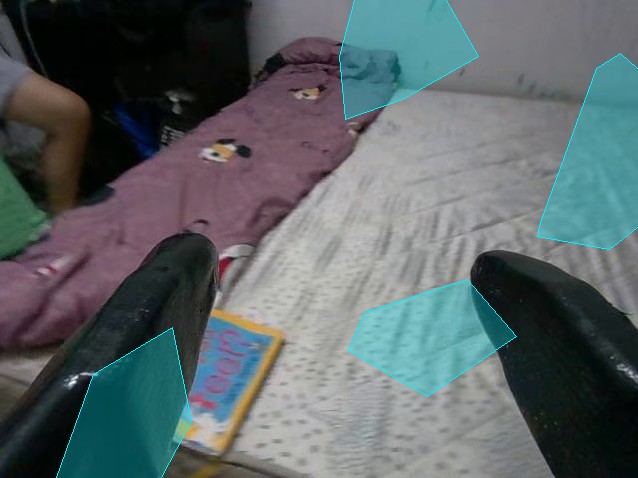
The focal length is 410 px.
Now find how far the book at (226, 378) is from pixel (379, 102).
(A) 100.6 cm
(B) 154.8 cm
A

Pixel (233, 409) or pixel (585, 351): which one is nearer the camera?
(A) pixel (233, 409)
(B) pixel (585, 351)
B

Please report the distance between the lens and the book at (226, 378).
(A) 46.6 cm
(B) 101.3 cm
A

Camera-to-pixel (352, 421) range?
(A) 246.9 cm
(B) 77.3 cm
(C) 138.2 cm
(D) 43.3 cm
D

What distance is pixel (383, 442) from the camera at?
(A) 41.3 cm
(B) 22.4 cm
A

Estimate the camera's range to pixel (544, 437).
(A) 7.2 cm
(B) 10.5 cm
A

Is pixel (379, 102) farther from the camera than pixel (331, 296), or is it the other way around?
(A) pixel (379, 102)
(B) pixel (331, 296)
A

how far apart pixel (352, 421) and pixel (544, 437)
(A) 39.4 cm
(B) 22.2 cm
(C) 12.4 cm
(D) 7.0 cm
A

